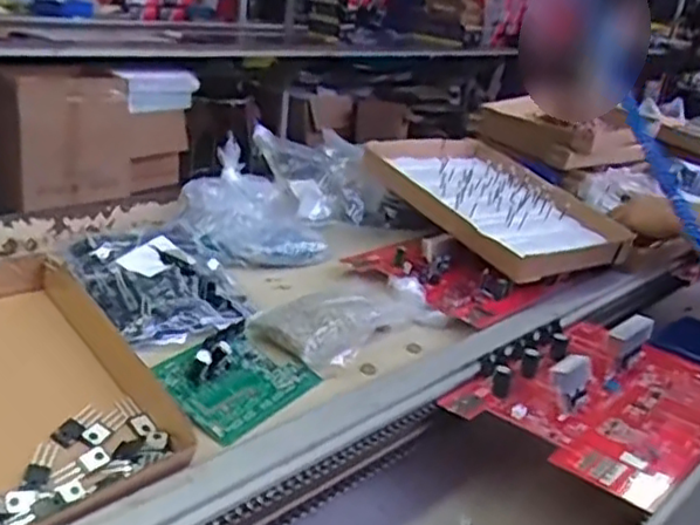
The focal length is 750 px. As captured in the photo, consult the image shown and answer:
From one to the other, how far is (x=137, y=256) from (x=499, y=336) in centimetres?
39.4

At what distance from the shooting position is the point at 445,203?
3.217 ft

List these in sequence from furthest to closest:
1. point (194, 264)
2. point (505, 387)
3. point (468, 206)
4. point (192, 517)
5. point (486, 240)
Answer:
1. point (468, 206)
2. point (486, 240)
3. point (194, 264)
4. point (505, 387)
5. point (192, 517)

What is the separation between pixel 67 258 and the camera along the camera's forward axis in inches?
31.70

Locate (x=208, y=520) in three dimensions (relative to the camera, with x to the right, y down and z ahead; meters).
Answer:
(-0.094, 0.173, 0.501)

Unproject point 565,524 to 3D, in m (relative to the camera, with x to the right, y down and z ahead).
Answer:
(0.197, 0.238, 0.683)

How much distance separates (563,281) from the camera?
929 mm

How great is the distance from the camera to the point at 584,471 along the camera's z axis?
0.598m

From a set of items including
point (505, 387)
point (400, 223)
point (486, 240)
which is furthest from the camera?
point (400, 223)

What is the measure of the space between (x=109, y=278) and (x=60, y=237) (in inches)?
5.90

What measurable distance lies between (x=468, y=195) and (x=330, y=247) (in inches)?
8.12

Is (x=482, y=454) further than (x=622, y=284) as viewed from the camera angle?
No

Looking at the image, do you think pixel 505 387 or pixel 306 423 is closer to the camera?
pixel 306 423

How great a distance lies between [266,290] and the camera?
87.0cm

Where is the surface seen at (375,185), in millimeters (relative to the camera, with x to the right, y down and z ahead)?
(37, -113, 1103)

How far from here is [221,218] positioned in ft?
3.039

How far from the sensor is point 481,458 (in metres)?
0.738

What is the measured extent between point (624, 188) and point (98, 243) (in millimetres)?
849

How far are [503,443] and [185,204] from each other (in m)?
0.480

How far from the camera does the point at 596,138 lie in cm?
131.4

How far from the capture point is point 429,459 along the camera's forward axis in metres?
0.725

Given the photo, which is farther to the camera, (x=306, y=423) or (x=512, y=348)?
(x=512, y=348)

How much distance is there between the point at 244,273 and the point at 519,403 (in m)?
0.363
